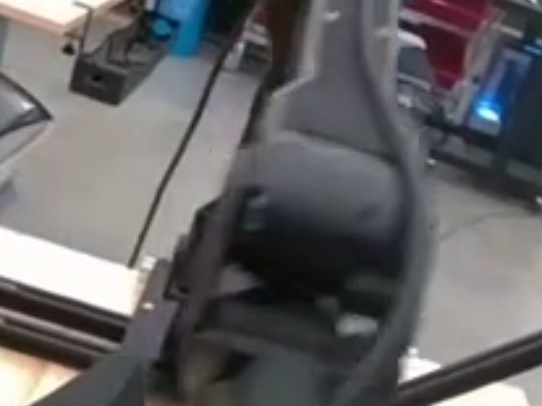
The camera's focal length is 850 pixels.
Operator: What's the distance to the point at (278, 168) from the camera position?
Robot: 0.30 metres
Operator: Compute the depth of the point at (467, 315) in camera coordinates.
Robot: 2.96 metres
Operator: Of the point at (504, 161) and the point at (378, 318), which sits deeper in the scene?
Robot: the point at (504, 161)
